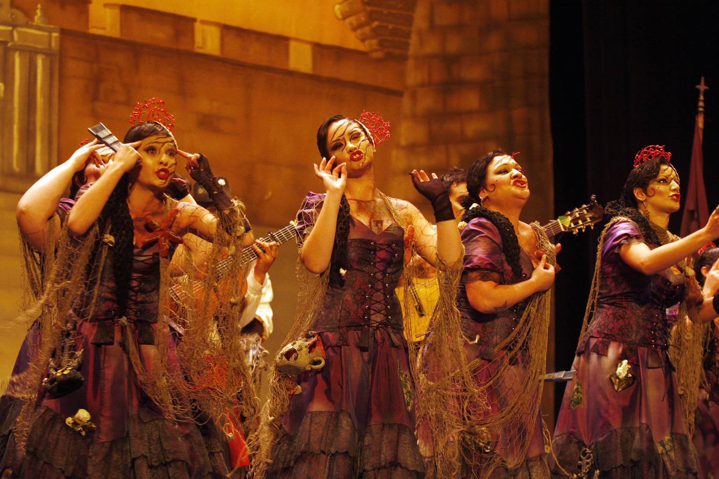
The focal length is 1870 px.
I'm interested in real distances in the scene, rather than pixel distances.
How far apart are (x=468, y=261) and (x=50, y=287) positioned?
1.72m

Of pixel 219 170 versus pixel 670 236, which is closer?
pixel 670 236

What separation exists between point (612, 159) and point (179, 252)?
19.5 ft

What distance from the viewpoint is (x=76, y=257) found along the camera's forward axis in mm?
6387

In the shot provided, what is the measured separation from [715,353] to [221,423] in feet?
10.6

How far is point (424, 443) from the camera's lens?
24.0ft

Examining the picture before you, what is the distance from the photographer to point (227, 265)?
6684mm

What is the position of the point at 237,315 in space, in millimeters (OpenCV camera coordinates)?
(-448, 280, 6844)

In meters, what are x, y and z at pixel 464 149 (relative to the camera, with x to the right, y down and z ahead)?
(0.77, -0.66, 13.83)

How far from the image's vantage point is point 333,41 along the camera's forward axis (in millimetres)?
12750

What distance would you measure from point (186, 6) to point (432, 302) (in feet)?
10.3

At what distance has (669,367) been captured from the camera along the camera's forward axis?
8.16 meters

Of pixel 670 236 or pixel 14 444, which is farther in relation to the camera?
pixel 670 236

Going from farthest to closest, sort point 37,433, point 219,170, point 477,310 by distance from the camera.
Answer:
point 219,170
point 477,310
point 37,433

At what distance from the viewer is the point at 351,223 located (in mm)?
6871

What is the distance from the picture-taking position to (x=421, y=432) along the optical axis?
24.2 ft

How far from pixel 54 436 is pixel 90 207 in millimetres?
781

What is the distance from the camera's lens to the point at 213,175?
259 inches

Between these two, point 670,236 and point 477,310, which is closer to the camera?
point 477,310

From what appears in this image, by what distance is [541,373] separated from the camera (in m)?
7.20

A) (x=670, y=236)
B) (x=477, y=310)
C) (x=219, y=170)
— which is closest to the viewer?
(x=477, y=310)

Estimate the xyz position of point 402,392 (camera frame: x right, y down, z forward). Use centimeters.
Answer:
(15, 54, 657)

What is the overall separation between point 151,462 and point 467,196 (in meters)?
2.60
